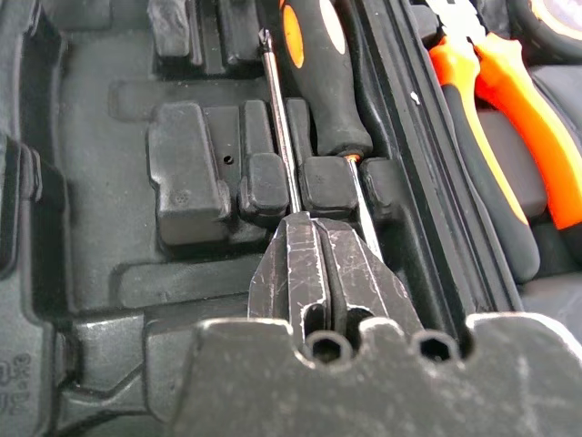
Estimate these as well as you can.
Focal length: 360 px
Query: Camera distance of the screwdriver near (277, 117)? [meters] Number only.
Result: 0.130
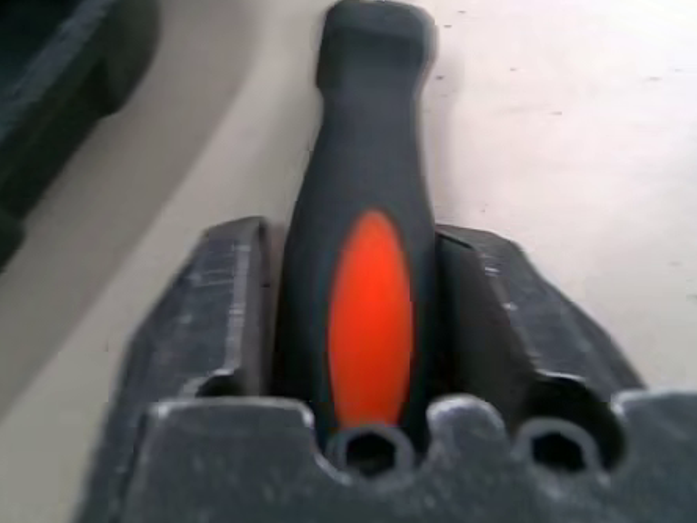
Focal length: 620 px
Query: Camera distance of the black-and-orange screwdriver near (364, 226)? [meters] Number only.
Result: 0.085
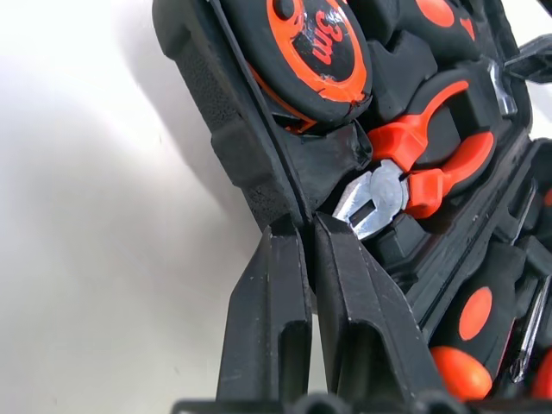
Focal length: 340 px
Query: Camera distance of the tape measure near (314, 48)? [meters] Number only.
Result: 0.102
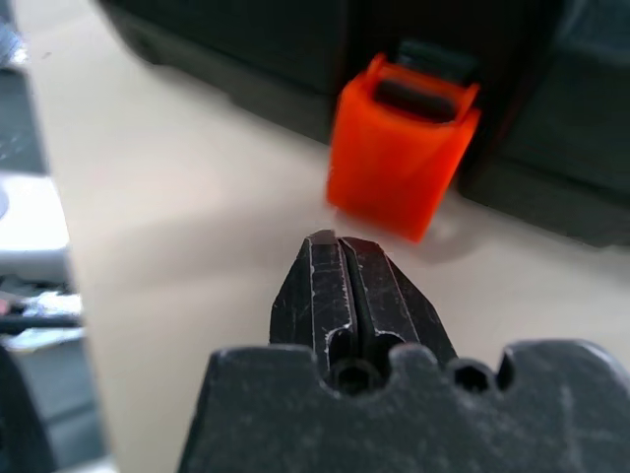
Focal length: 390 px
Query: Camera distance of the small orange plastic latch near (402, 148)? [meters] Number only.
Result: 0.079
